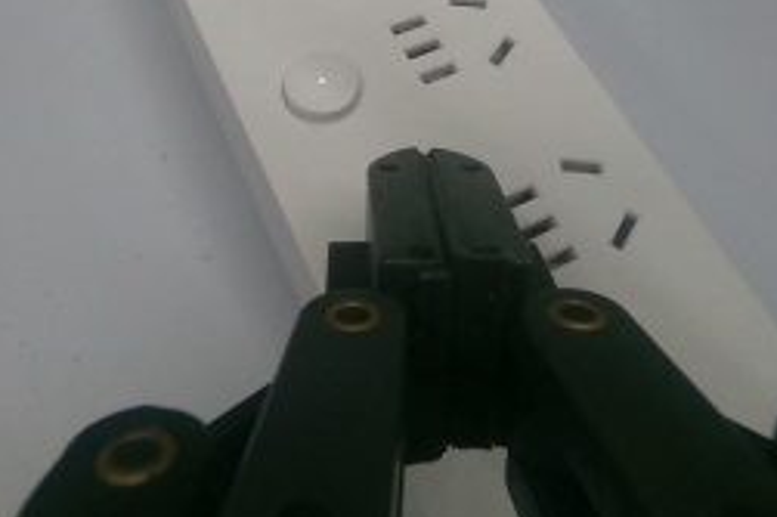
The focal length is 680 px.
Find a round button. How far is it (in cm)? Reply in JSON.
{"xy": [323, 82], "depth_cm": 12.7}
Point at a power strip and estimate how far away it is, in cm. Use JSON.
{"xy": [379, 44], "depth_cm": 13.3}
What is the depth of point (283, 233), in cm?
12.4
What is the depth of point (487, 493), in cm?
8.5
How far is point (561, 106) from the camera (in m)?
0.129
